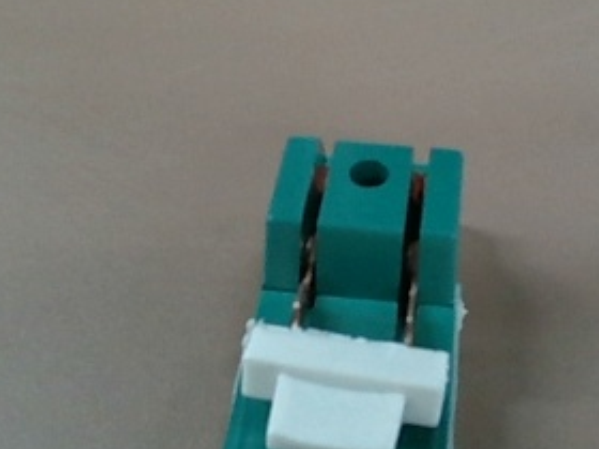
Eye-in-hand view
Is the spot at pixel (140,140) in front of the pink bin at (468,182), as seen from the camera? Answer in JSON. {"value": null}
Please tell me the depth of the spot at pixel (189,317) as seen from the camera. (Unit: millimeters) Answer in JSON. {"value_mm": 217}
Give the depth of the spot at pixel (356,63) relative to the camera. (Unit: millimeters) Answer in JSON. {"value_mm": 285}
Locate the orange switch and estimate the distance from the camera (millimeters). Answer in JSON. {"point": null, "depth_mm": null}
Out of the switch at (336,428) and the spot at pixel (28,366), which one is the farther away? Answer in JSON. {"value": "spot at pixel (28,366)"}
